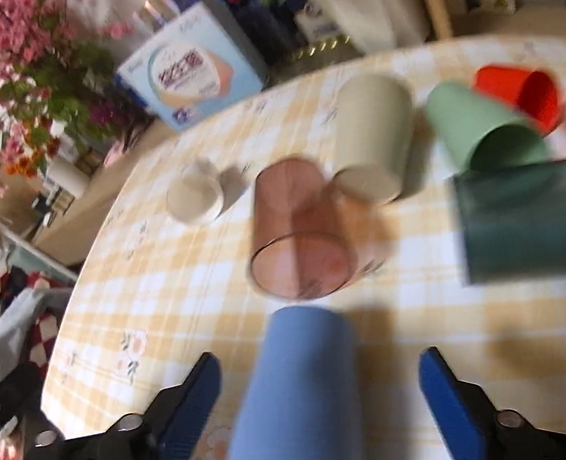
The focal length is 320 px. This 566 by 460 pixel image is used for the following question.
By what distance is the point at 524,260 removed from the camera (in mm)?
130

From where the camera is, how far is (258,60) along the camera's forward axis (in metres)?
0.615

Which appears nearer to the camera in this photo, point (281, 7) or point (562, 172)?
point (562, 172)

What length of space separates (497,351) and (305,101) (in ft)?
1.288

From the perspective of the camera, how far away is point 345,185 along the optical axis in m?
0.244

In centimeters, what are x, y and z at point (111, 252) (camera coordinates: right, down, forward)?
(-29.3, 2.8, 49.2)

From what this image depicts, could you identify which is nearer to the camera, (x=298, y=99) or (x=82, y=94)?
(x=298, y=99)

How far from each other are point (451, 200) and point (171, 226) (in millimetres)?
337

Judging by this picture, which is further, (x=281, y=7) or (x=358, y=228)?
(x=281, y=7)

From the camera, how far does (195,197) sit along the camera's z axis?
14.01 inches

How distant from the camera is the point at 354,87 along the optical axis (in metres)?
0.256

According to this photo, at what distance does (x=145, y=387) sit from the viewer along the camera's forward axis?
27.1 centimetres

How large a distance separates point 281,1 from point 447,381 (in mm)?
762

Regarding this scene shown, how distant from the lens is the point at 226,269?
0.301m

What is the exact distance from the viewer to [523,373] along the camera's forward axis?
4.99 inches

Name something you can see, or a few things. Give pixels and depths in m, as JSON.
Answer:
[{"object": "brown cup", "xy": [305, 234], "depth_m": 0.185}, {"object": "blue cup", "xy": [297, 410], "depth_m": 0.124}, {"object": "table", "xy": [556, 306], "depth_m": 0.135}]

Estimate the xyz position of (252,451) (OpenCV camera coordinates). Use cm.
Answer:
(-1.6, 9.4, 11.4)

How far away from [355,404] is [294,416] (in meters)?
0.038
